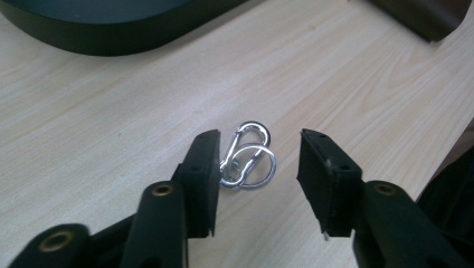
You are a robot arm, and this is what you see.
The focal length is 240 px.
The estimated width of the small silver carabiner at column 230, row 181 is 32 mm.
